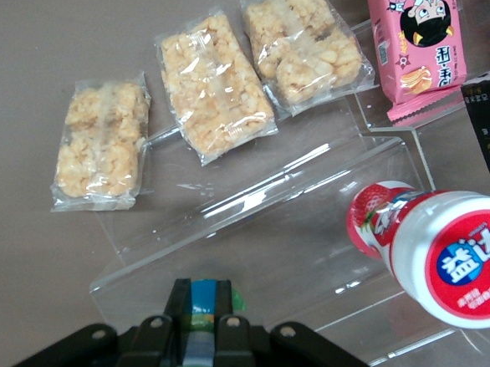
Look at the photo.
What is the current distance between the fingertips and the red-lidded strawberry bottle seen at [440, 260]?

10.1 cm

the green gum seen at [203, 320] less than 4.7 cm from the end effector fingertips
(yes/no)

yes

